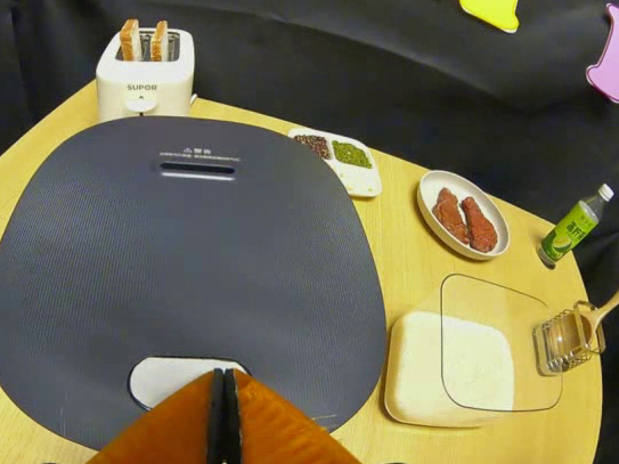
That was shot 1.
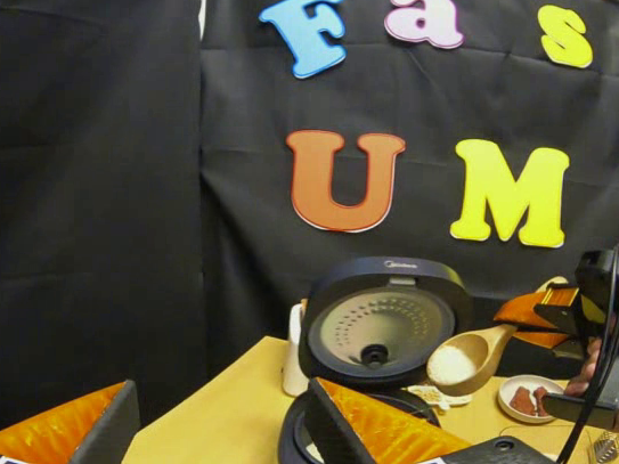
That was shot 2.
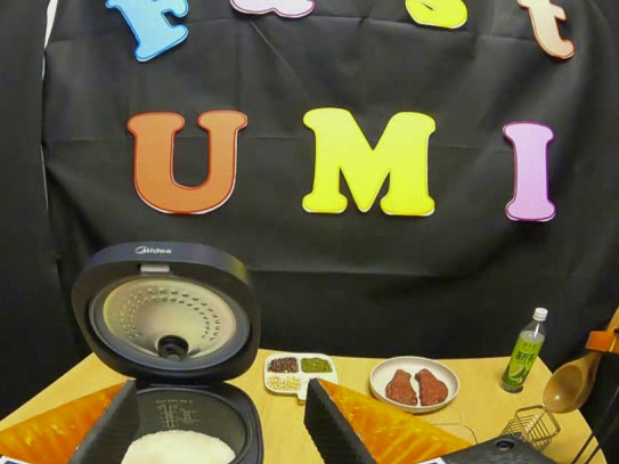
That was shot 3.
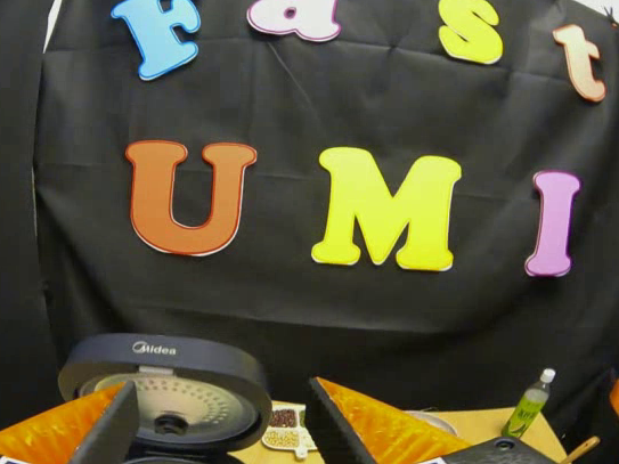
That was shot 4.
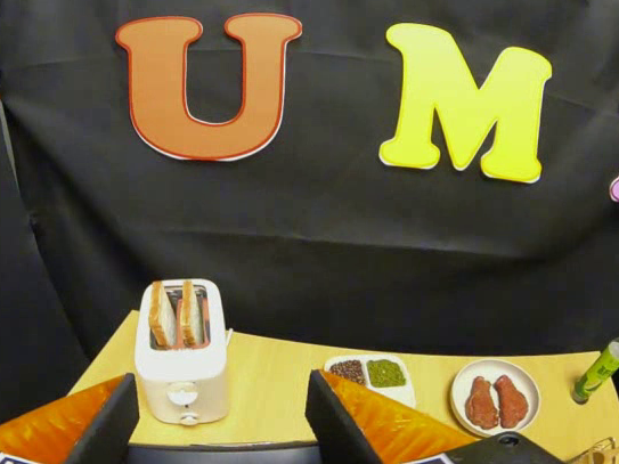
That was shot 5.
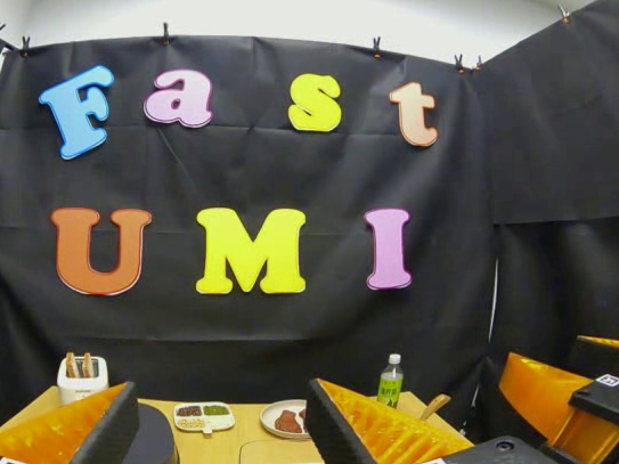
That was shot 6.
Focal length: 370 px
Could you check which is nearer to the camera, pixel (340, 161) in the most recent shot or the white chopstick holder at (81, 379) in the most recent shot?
The white chopstick holder at (81, 379) in the most recent shot.
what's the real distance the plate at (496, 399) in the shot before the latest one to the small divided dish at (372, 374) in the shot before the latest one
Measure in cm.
23.9 centimeters.
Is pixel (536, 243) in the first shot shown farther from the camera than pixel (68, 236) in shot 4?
No.
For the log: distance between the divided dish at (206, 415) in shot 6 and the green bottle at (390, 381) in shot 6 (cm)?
46.7 centimeters.
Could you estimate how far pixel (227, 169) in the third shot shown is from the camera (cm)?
86.6 centimeters.
